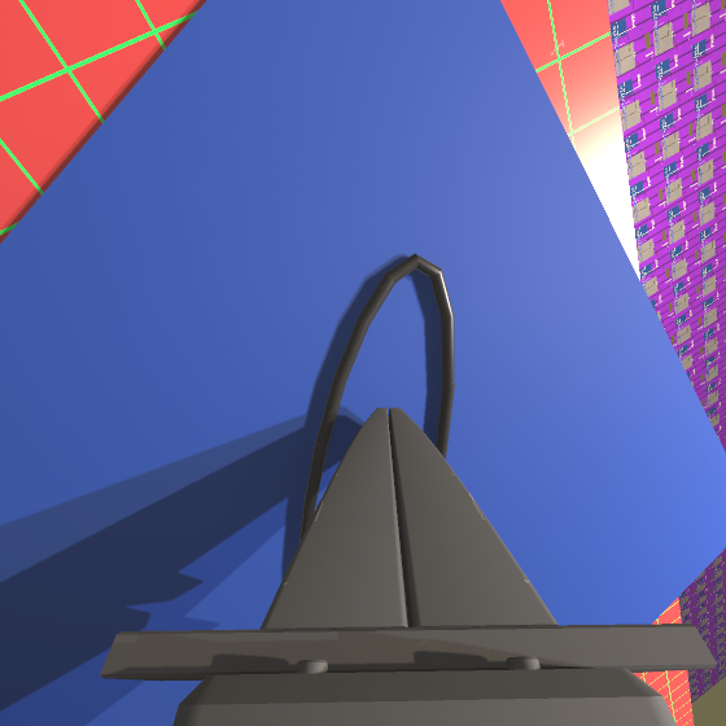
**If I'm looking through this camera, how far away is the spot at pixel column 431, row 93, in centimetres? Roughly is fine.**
Around 9 centimetres.

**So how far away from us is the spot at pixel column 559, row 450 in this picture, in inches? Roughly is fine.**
Around 5 inches.

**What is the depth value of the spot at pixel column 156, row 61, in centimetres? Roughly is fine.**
Around 7 centimetres.

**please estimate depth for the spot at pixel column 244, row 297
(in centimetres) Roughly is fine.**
Around 9 centimetres.

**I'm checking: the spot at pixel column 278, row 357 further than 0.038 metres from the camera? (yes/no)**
Yes.

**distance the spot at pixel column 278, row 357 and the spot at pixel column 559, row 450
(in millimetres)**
Around 128 millimetres.

